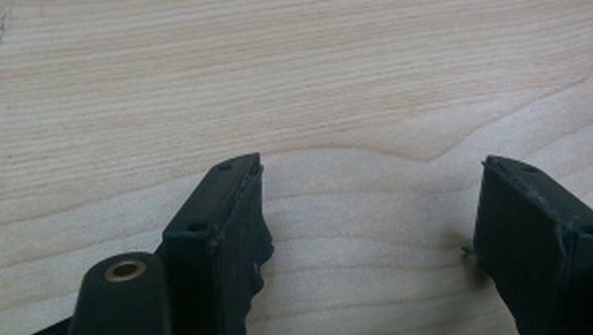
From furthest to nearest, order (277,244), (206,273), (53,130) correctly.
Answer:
(53,130)
(277,244)
(206,273)

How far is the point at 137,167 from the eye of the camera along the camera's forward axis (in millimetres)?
120

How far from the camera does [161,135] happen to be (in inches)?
4.93

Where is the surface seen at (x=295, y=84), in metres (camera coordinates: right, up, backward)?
(0.000, 0.025, -0.132)

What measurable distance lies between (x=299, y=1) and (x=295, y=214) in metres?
0.079

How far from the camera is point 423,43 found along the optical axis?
5.42 inches

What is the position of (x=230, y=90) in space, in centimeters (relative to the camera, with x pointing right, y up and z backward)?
(-1.9, 2.3, -13.2)

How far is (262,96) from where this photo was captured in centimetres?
13.0

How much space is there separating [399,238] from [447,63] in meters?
0.060

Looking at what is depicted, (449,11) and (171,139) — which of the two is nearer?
(171,139)

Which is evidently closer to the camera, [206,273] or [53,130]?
[206,273]

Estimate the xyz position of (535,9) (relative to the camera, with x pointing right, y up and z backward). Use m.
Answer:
(0.080, 0.053, -0.143)

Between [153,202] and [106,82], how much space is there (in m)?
0.045

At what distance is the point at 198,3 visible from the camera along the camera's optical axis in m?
0.152

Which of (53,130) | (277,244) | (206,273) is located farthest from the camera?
(53,130)

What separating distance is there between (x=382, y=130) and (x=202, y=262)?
71mm

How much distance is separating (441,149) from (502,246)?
4.3 centimetres

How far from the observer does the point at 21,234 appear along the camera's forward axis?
0.112 m

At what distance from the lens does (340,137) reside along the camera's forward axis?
12.1cm

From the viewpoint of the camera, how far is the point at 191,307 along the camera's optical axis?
69 millimetres

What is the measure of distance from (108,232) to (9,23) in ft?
0.290

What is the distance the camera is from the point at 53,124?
0.424 ft

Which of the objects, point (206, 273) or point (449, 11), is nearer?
point (206, 273)
